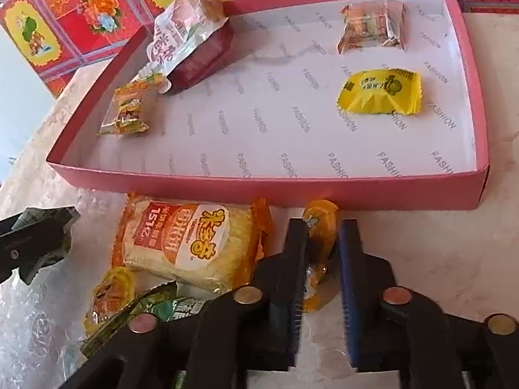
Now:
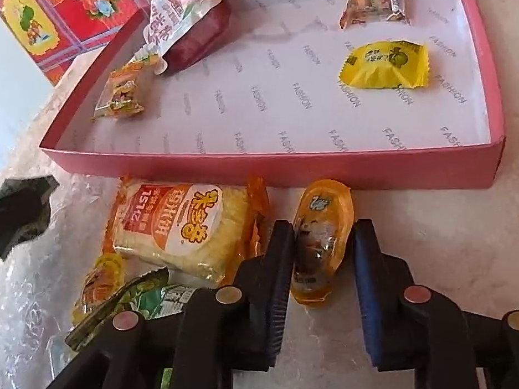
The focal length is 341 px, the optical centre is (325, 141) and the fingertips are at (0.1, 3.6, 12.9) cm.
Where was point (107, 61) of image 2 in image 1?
[111, 78]
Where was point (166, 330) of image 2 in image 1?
[184, 331]
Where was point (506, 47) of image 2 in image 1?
[495, 73]
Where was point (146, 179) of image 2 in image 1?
[153, 196]
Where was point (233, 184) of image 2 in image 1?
[238, 204]
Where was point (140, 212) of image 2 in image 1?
[150, 229]
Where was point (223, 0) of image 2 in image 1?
[226, 22]
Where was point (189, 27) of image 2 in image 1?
[193, 49]
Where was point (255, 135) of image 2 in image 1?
[257, 156]
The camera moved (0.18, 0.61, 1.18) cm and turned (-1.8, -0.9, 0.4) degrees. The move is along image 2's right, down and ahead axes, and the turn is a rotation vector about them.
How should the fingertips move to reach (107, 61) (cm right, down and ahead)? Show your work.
Same point in image 1: (111, 78)
Lens distortion: too large to triangulate
Depth by eye ≈ 24.5 cm
Right of the camera ≈ -18.9 cm
Down from the camera ≈ -6.9 cm
Offset = (right, down, depth) − fingertips = (-18.9, -6.9, 24.5) − (0.1, 3.6, 12.9) = (-19.0, -10.5, 11.6) cm
Would closing now pinch that exact spot? no
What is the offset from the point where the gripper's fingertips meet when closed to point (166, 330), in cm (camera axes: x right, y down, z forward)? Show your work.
Same point in image 1: (184, 331)
Lens distortion: too large to triangulate
Depth by eye ≈ 6.5 cm
Right of the camera ≈ -3.8 cm
Down from the camera ≈ 4.5 cm
Offset = (right, down, depth) − fingertips = (-3.8, 4.5, 6.5) − (0.1, 3.6, 12.9) = (-3.9, 0.9, -6.4) cm
Would closing now pinch that exact spot? no
